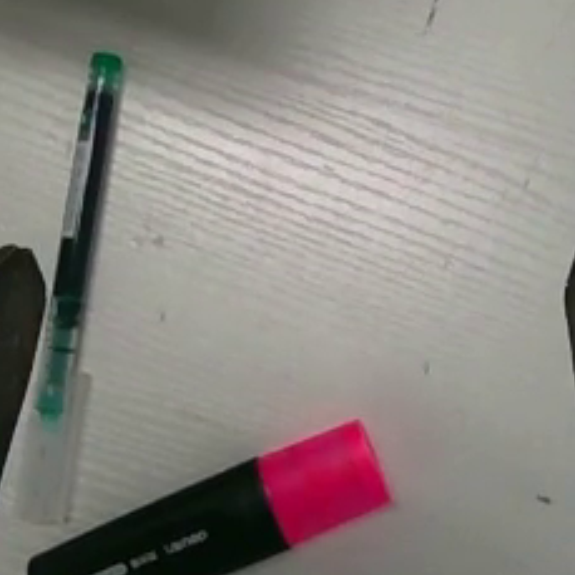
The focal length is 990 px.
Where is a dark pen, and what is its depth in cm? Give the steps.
Position in the image: (74, 272)
Opposite edges: (43, 520), (100, 52)
Apparent span = sqrt((100 - 43)^2 + (520 - 52)^2) = 471 px
True span ≈ 14.3 cm
Distance from the camera = focal length * true span / apparent span = 990 * 14.3 / 471 = 30.1 cm
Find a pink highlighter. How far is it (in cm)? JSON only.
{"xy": [207, 531], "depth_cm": 27.7}
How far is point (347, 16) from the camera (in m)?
0.317
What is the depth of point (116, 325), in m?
0.301
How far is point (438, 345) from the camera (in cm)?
30.0
